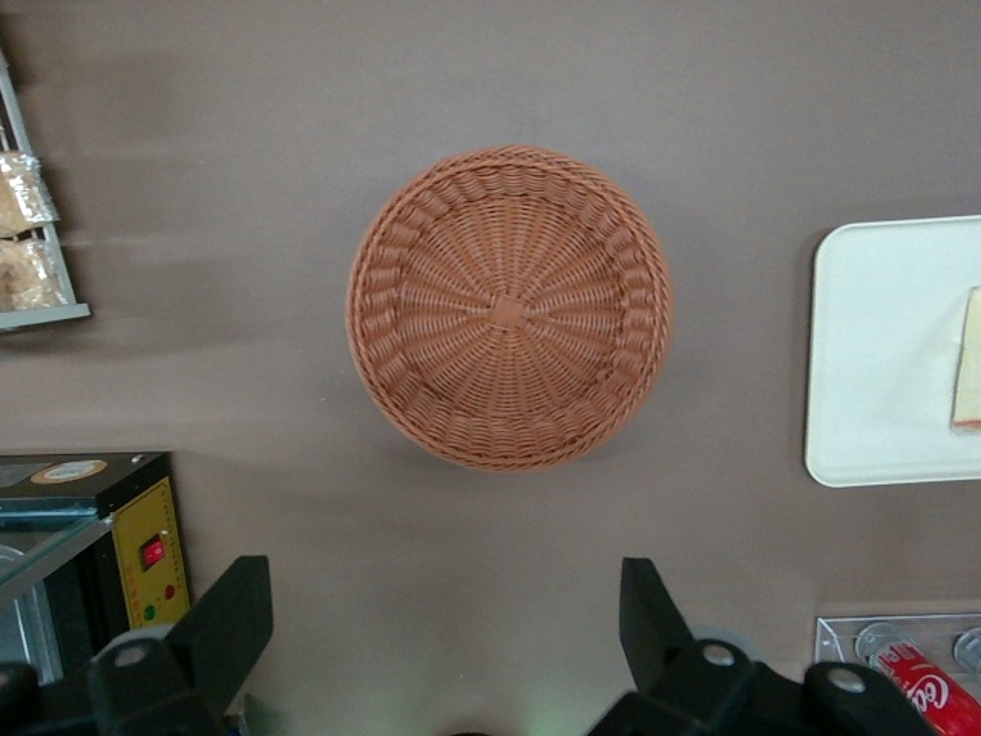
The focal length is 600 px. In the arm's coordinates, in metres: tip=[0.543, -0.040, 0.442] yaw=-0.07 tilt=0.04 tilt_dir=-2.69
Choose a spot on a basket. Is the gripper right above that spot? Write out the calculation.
Basket: pixel (508, 305)
Spot straight below the gripper: (493, 349)
Offset right in the picture: about 0.014 m
Offset up in the picture: about 0.043 m
Picture right, in the arm's axes = (cos(yaw), sin(yaw)) = (cos(-0.07), sin(-0.07)) = (0.998, -0.070)
Picture up, in the arm's axes = (-sin(yaw), cos(yaw)) = (0.070, 0.998)
Move = offset right * picture right + offset up * picture up = 0.014 * (0.998, -0.070) + 0.043 * (0.070, 0.998) = (0.017, 0.042) m
New position = tip + move = (0.543, -0.040) + (0.017, 0.042) = (0.560, 0.002) m
Distance to move = sqrt(0.017^2 + 0.042^2) = 0.045 m
Lined up (within 0.02 m)? 0.045 >= 0.02, so no
